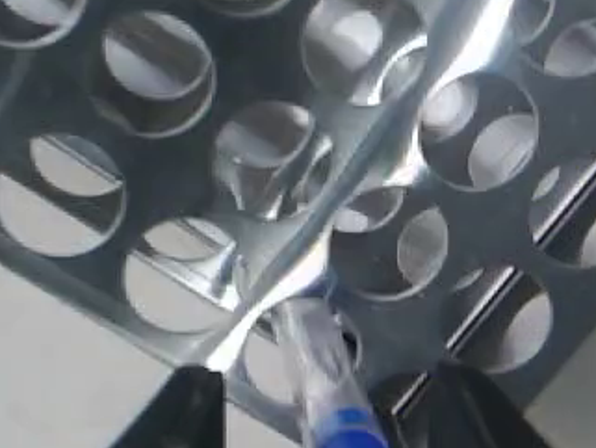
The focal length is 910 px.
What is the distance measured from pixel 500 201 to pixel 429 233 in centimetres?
2.0

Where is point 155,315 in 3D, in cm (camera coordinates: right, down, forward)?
(-3.9, 2.5, 25.2)

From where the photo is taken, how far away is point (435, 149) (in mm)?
169

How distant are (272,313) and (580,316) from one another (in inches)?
2.27

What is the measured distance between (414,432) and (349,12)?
3.54 inches

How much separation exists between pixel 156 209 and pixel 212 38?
0.101 feet

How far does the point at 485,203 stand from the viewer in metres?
0.163

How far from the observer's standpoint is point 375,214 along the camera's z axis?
0.173 m

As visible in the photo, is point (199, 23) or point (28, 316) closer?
point (199, 23)

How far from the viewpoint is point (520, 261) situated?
6.56 inches

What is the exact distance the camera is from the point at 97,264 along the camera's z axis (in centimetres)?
16.0

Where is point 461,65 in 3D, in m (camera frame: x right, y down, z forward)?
(0.028, -0.027, 0.157)

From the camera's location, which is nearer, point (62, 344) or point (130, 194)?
point (130, 194)

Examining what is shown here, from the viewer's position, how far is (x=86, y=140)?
15.6 cm

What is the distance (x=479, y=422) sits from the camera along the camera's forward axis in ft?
0.327

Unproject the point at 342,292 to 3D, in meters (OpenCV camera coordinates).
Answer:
(0.008, 0.013, 0.168)

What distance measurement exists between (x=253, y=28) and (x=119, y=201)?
0.039 metres

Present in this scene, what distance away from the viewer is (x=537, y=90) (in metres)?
0.159

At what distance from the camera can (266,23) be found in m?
0.154

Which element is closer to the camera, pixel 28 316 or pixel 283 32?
pixel 283 32
